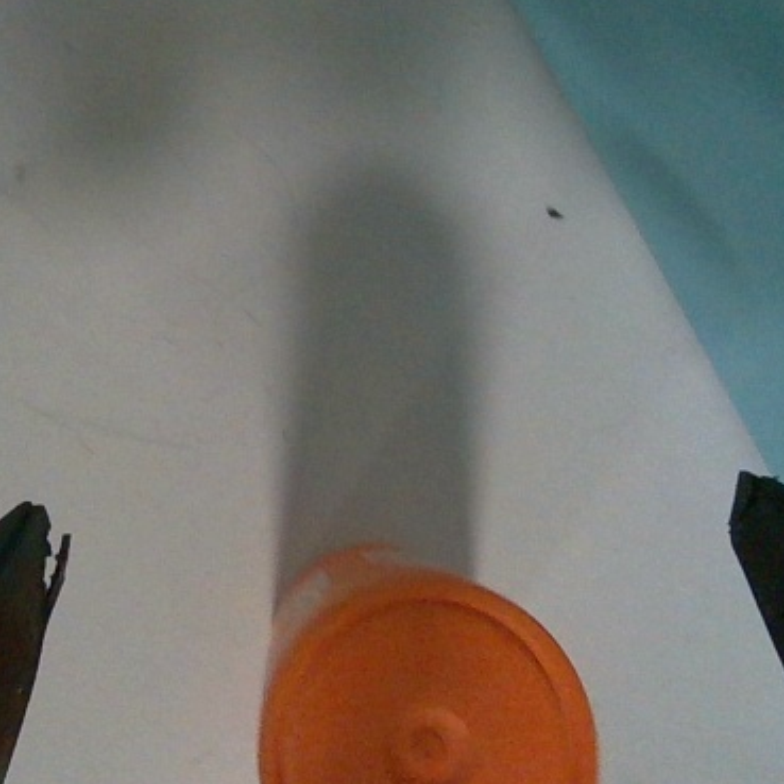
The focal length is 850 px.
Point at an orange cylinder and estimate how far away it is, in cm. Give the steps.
Pixel: (423, 702)
Endpoints: (268, 683), (581, 683)
Apparent span = 581 − 268 = 313 px
True span ≈ 4.0 cm
Distance from the camera = focal length × true span / apparent span = 850 × 4.0 / 313 = 10.9 cm
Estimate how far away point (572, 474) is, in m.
0.20
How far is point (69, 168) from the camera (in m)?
0.20
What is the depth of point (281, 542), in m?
0.18
